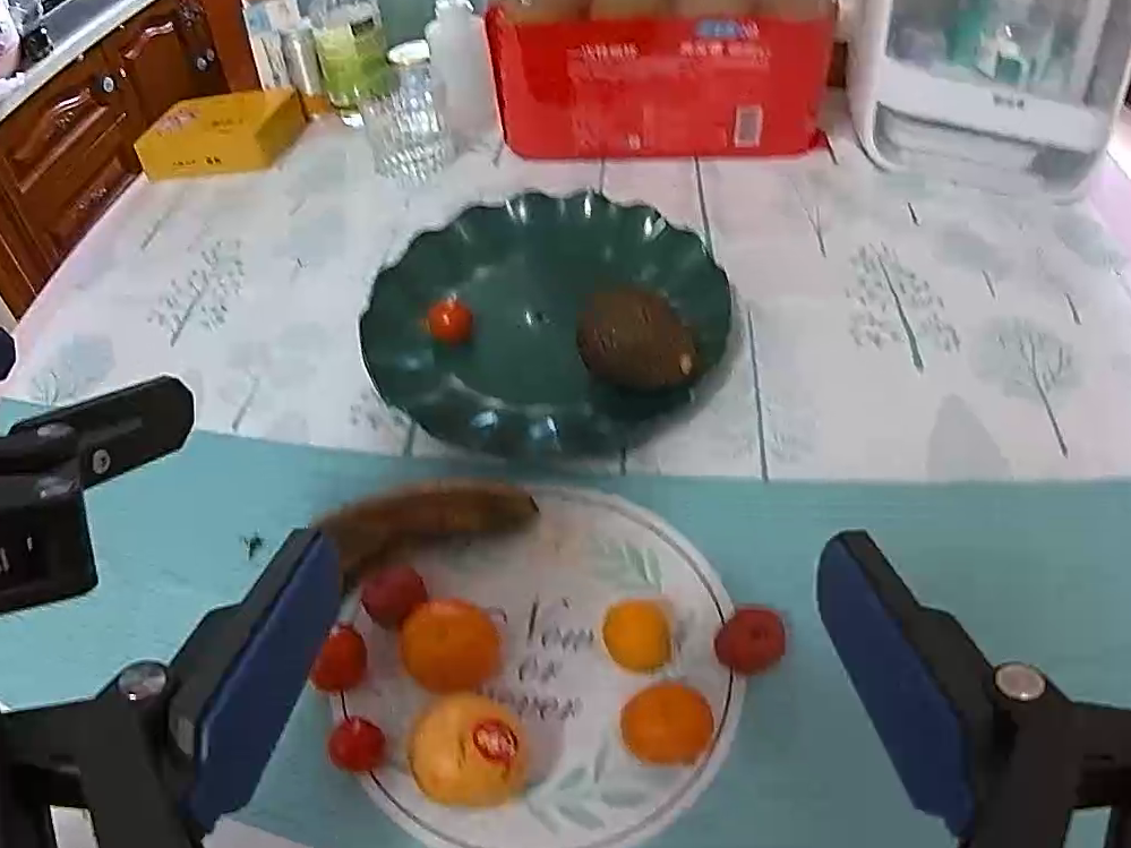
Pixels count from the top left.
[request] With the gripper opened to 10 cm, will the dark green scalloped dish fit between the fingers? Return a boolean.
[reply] False
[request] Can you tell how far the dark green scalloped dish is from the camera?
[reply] 50.8 cm
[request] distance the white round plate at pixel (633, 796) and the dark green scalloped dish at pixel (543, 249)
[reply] 37.1 cm
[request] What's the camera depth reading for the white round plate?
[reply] 26.1 cm
